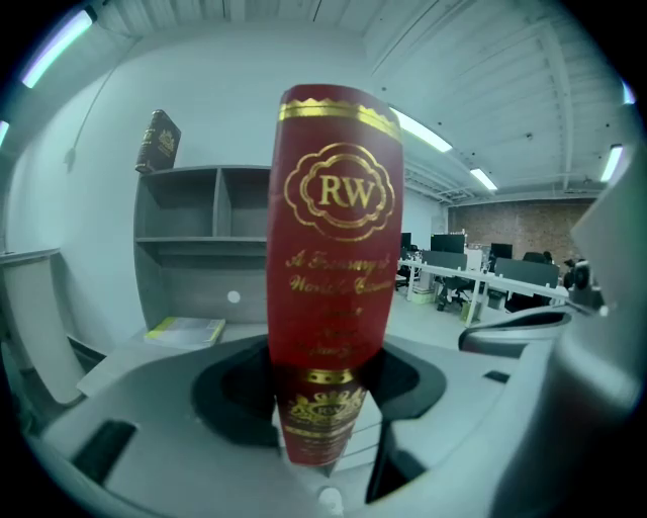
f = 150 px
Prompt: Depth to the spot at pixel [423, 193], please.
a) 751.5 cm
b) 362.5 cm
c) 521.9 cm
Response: b)

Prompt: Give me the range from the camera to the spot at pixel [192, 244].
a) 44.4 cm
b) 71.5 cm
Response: a)

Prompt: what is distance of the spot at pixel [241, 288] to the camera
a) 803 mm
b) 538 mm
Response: b)

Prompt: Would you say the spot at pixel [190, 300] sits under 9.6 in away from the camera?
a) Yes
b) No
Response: b)

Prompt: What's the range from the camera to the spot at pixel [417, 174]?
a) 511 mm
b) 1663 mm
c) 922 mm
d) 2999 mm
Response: d)

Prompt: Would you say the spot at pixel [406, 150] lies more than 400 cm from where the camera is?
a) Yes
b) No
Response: b)

